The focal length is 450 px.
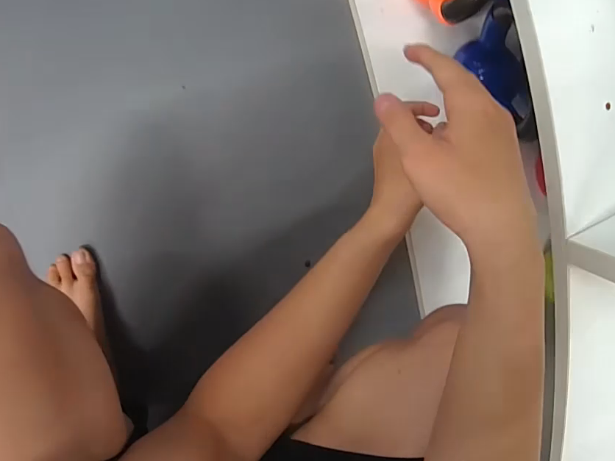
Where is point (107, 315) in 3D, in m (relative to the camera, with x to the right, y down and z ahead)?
(-0.259, 0.116, 0.541)

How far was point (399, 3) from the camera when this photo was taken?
0.513 m

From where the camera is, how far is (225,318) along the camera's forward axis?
21.63 inches

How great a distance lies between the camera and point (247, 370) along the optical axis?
0.335 metres

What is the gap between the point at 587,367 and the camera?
31.5 cm

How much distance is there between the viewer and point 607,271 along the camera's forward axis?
22.6 centimetres

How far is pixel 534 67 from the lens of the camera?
0.243 metres

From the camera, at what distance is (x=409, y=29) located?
52.1 centimetres

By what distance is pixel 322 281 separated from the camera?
14.17 inches

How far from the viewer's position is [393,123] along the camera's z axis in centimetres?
25.1

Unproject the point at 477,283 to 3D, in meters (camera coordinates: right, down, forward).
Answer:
(0.086, 0.028, 0.219)
